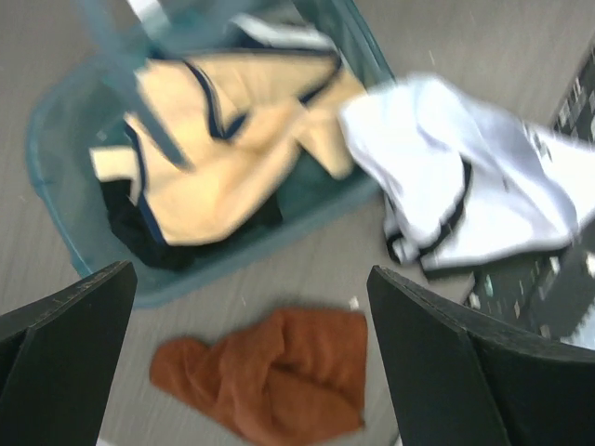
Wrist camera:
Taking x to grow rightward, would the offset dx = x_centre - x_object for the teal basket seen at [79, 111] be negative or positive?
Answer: positive
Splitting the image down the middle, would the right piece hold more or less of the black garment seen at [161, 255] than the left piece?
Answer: less
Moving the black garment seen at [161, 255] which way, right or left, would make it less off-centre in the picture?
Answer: right
